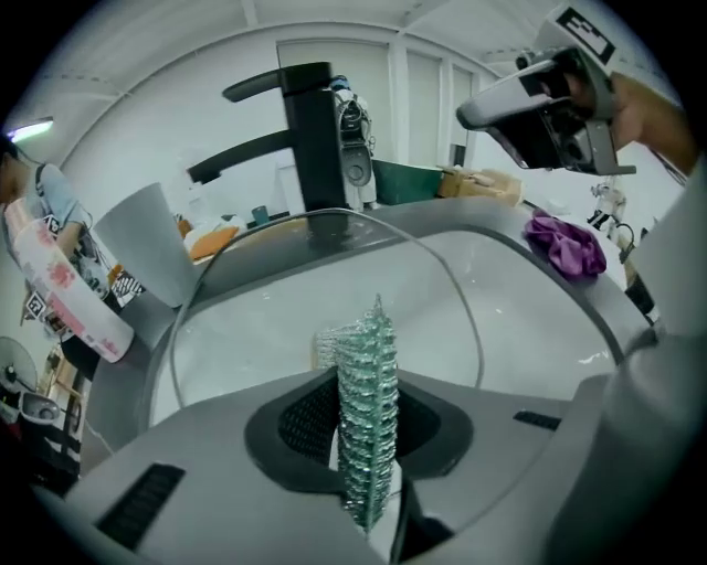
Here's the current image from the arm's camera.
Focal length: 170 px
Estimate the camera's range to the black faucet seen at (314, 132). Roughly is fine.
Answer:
5in.
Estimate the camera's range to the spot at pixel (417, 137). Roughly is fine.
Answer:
86in.
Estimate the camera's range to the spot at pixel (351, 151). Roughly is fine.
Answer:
60in.
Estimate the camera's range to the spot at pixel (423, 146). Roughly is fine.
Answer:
91in.
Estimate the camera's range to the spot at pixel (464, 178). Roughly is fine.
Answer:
76in.
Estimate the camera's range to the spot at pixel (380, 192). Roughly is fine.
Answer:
90in.
